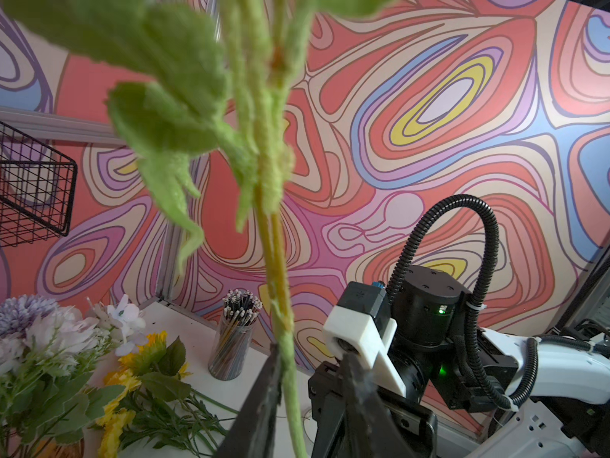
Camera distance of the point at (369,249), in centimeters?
65.4 cm
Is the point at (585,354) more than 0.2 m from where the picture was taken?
yes
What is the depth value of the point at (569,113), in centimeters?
50.2 cm
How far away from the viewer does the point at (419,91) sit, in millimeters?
548 mm
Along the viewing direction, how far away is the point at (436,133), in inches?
22.1 in
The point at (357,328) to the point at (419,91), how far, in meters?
0.555 m
